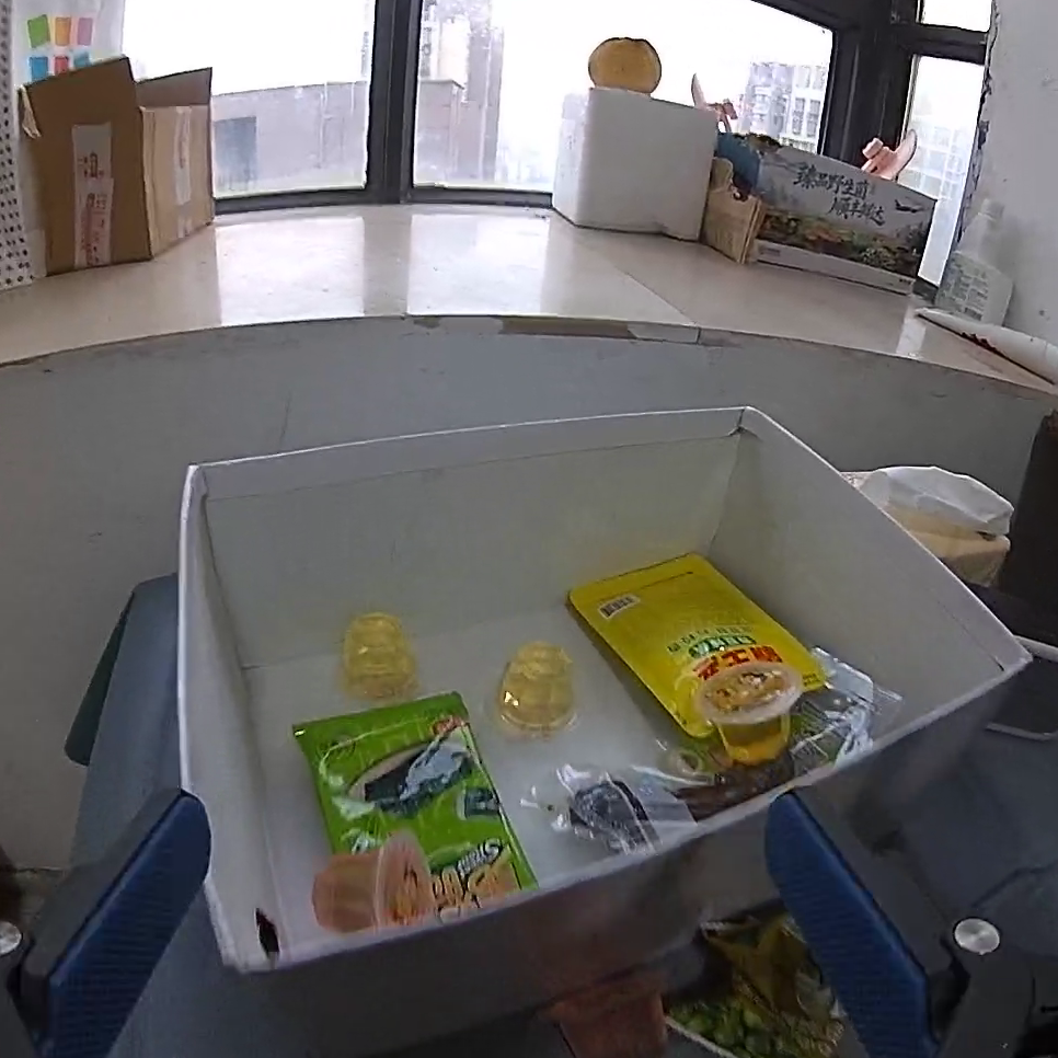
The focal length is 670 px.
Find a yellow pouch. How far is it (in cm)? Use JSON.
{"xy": [678, 622], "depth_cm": 33.0}
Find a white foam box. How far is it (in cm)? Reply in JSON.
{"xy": [471, 533], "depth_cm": 32.3}
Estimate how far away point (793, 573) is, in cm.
33.2
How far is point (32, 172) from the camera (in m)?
0.44
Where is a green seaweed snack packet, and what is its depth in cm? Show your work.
Pixel: (392, 766)
Endpoints: (330, 839), (488, 776)
Size in pixels = √((488 − 330)² + (839 − 776)²) = 170 px
Actual size ≈ 6.9 cm
Distance from the camera = focal length × actual size ÷ size in pixels = 670 × 6.9 ÷ 170 = 27.2 cm
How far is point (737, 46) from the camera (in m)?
0.71
